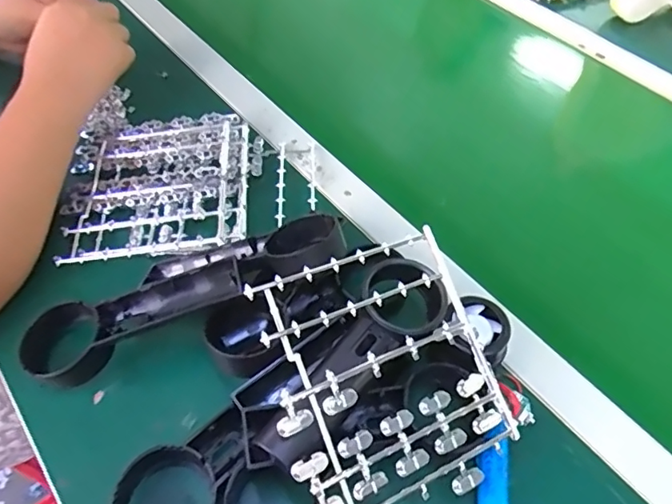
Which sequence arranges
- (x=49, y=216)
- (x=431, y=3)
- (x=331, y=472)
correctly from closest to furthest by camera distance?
(x=331, y=472)
(x=49, y=216)
(x=431, y=3)

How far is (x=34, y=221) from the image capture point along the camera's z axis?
42.7cm

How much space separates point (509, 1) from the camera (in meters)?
0.769

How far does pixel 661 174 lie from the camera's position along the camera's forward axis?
2.858 feet

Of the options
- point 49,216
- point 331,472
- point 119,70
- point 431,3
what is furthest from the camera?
point 431,3

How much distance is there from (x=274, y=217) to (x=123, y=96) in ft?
0.836

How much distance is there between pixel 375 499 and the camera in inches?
12.07

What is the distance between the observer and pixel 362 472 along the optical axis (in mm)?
309

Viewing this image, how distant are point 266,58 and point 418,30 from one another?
1.212 feet

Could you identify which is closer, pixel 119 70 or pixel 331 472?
pixel 331 472

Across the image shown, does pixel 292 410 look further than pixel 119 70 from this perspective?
No

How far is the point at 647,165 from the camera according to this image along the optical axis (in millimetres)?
855

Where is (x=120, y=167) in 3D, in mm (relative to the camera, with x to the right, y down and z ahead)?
(-204, -80, 500)

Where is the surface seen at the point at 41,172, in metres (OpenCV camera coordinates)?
(-0.244, -0.066, 0.437)

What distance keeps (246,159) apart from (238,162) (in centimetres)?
1.3

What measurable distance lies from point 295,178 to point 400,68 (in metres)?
0.881

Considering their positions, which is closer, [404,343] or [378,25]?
[404,343]

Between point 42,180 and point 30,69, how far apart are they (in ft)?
0.357

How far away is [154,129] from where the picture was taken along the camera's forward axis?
0.520m

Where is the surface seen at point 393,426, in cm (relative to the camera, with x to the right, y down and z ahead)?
(3.5, 10.5, 31.9)

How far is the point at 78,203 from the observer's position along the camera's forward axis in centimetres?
47.0

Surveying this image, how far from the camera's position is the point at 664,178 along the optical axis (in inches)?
34.16

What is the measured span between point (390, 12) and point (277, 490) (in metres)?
1.150
